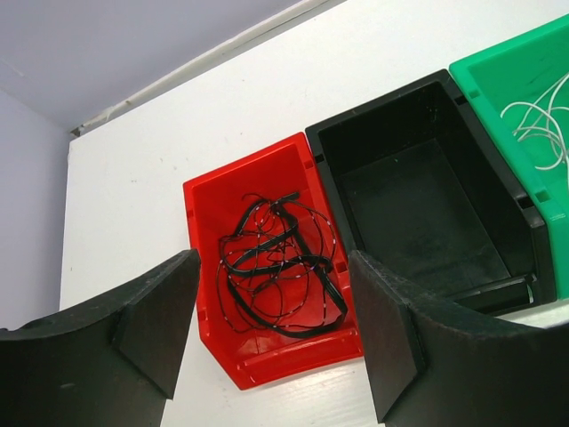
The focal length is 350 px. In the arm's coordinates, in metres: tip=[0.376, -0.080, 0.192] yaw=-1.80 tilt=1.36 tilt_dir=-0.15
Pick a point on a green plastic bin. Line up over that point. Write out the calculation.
Green plastic bin: at (516, 70)
Going straight down, the gripper lands at: (340, 312)
Gap right in the picture ≈ 0.156 m
Gap up in the picture ≈ 0.168 m
Picture right, in the arm's axes = (cos(yaw), sin(yaw)) = (cos(-1.80), sin(-1.80)) = (-0.227, -0.974)
Picture up, in the arm's axes = (-sin(yaw), cos(yaw)) = (0.974, -0.227)
Move = gap right × picture right + gap up × picture up = 0.156 × (-0.227, -0.974) + 0.168 × (0.974, -0.227) = (0.128, -0.190) m
New position = tip + move = (0.376, -0.080) + (0.128, -0.190) = (0.504, -0.270) m
Length of the move = √(0.128² + (-0.190)²) = 0.229 m
Lined up already (within 0.02 m)? 0.229 ≥ 0.02, so no
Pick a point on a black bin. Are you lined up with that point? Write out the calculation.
Black bin: at (425, 196)
Going straight down, the gripper lands at: (340, 312)
Gap right in the picture ≈ 0.076 m
Gap up in the picture ≈ 0.101 m
Picture right, in the arm's axes = (cos(yaw), sin(yaw)) = (cos(-1.80), sin(-1.80)) = (-0.227, -0.974)
Picture up, in the arm's axes = (-sin(yaw), cos(yaw)) = (0.974, -0.227)
Move = gap right × picture right + gap up × picture up = 0.076 × (-0.227, -0.974) + 0.101 × (0.974, -0.227) = (0.081, -0.097) m
New position = tip + move = (0.376, -0.080) + (0.081, -0.097) = (0.457, -0.177) m
Length of the move = √(0.081² + (-0.097)²) = 0.126 m
Lined up (within 0.02 m)? 0.126 ≥ 0.02, so no
